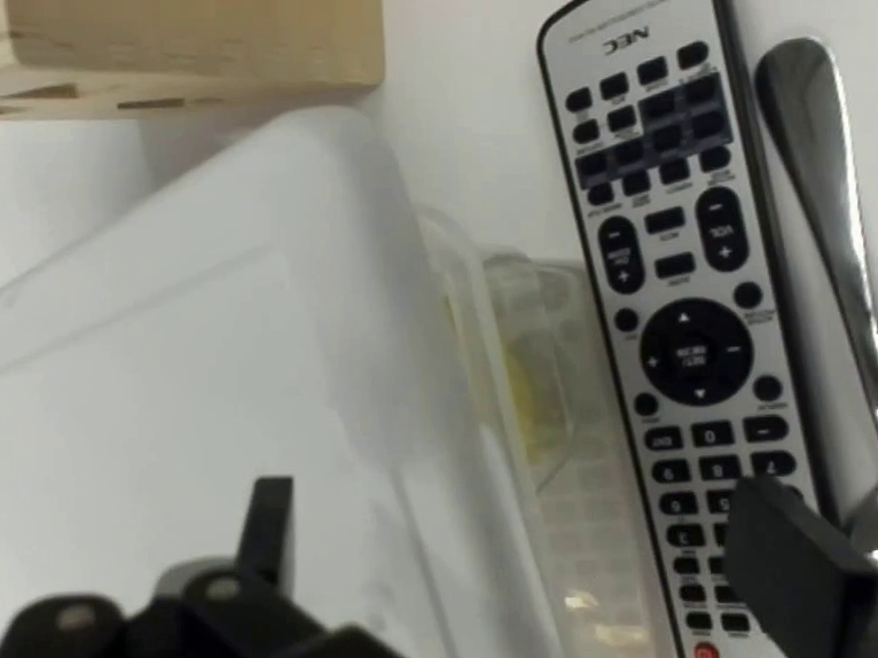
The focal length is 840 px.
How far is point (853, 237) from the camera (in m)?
0.217
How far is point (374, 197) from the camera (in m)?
0.159
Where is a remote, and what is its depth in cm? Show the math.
Pixel: (694, 349)
Edges: (613, 371), (791, 330)
Size in pixels = √((791 - 613)² + (371 - 330)²) = 183 px
Actual size ≈ 4.8 cm
Depth = focal length × actual size / size in pixels = 840 × 4.8 / 183 = 22.0 cm
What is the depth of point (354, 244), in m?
0.157
